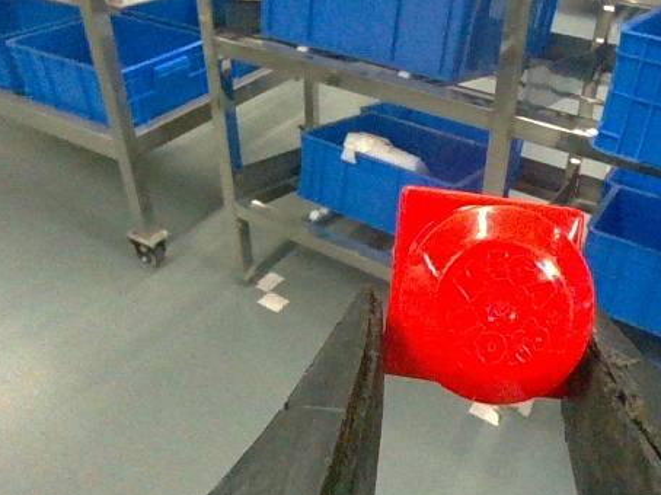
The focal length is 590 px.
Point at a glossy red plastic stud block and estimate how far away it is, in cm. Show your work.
Pixel: (491, 290)
Endpoints: (392, 288), (595, 312)
Apparent span = √((595 - 392)² + (312 - 288)²) = 204 px
Actual span ≈ 3.0 cm
Distance = focal length · actual span / apparent span = 590 · 3.0 / 204 = 8.7 cm
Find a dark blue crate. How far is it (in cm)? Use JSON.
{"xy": [363, 191], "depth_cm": 133.2}
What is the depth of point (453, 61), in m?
1.021
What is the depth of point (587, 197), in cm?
174.1
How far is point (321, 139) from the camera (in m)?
1.476
